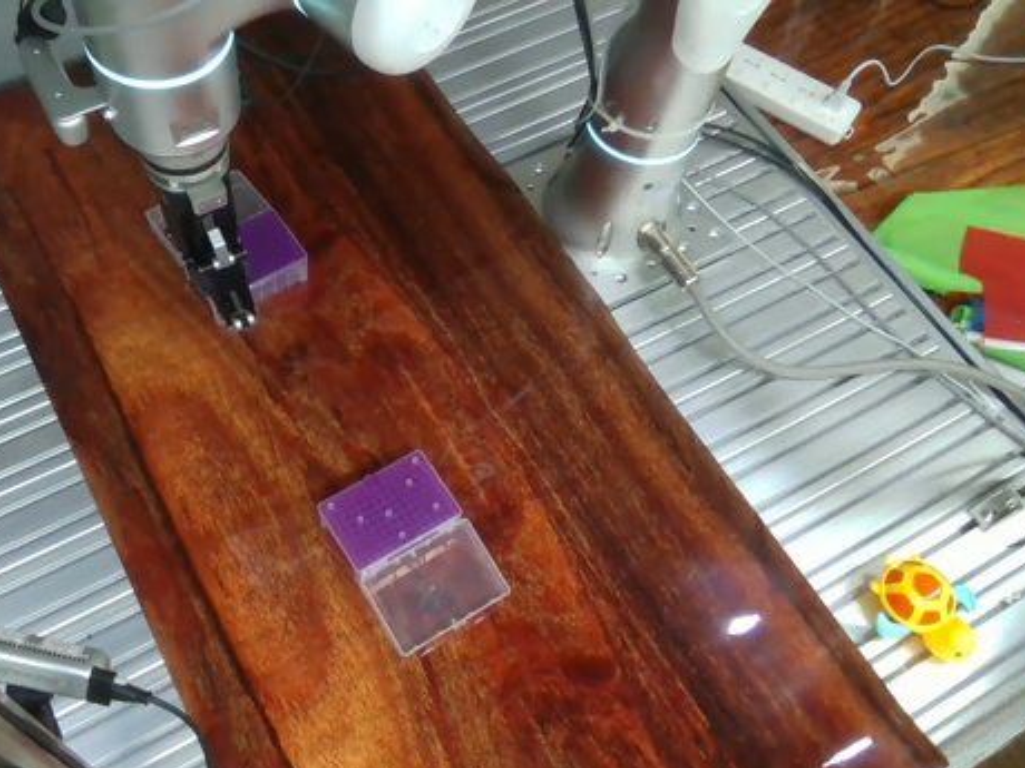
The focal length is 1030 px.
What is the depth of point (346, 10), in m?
0.619
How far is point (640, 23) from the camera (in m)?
0.956
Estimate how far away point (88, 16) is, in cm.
63.7
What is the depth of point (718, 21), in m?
0.903
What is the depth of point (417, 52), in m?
0.645
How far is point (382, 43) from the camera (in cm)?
62.3
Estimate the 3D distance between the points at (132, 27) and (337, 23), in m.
0.126
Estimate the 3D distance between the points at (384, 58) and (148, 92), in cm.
16.8
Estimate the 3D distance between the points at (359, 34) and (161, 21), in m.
0.122
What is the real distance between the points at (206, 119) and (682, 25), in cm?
45.4
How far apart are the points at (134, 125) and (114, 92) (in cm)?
2.9
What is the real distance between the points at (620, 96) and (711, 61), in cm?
9.5
